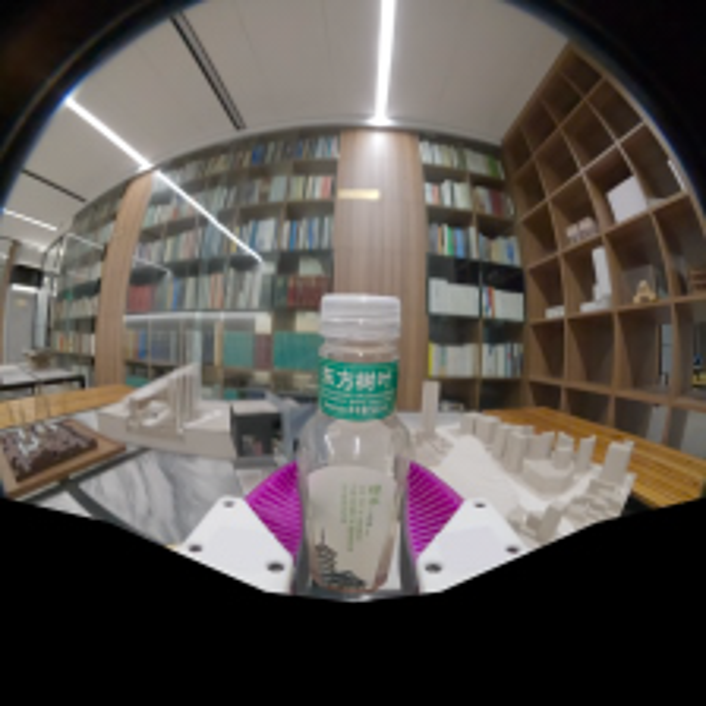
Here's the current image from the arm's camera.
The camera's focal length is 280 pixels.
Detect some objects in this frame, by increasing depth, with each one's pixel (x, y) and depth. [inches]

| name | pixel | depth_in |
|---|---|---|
| white architectural model | [171, 411] | 25.4 |
| white architectural model | [430, 445] | 33.0 |
| wooden bookshelf | [474, 357] | 83.1 |
| wooden bookshelf | [234, 250] | 83.8 |

